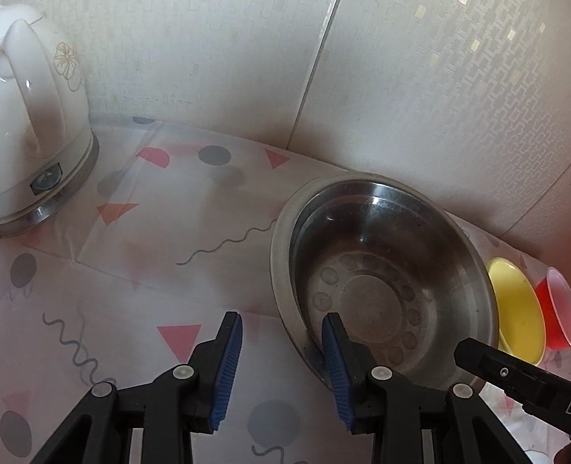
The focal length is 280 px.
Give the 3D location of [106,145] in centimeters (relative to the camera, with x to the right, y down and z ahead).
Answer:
(-17.7, -8.9, 22.4)

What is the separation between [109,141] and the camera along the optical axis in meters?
0.228

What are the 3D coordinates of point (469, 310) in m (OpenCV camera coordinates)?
(0.143, 0.058, 0.173)

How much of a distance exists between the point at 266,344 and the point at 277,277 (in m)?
0.055

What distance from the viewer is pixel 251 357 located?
0.153m

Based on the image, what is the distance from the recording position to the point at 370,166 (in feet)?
0.983

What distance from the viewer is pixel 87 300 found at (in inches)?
5.55

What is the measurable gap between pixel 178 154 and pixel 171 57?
0.097m

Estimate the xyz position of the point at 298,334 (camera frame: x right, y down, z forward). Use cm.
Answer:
(0.6, 4.6, 11.7)

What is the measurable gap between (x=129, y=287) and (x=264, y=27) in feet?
0.751

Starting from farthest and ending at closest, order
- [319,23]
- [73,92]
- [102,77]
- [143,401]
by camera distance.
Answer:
1. [102,77]
2. [319,23]
3. [73,92]
4. [143,401]

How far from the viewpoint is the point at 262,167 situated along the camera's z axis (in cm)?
25.5

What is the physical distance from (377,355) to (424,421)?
11.8cm

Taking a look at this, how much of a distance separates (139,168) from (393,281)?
23.8 centimetres

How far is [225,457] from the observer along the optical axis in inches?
4.40

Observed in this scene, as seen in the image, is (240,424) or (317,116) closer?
(240,424)

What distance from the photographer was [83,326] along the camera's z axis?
0.431ft

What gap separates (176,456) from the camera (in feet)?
0.138

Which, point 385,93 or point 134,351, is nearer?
point 134,351

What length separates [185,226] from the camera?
195mm

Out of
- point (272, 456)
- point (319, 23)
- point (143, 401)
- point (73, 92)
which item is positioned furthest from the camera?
point (319, 23)

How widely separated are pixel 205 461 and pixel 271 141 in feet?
0.936

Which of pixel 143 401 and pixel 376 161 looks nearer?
pixel 143 401
